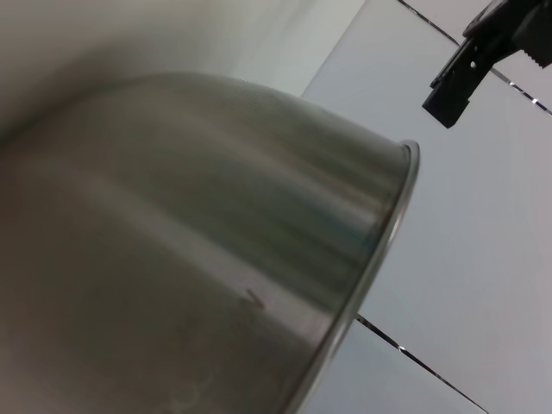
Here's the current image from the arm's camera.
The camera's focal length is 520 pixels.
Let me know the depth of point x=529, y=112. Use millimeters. Point x=529, y=112 lies at roughly 691 millimeters from the camera.
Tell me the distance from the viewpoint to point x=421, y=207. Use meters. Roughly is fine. The camera sees point x=421, y=207 at a depth of 0.77 meters.
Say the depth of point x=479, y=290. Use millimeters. Point x=479, y=290 appears at a camera distance of 789 millimeters.
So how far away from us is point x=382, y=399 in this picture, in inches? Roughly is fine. The distance between the lens and point x=382, y=399 is 29 inches.
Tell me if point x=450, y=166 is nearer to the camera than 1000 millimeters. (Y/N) Y
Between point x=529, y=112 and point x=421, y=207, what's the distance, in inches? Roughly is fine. Measured in 3D, the distance from point x=529, y=112 to point x=421, y=207 is 7 inches.
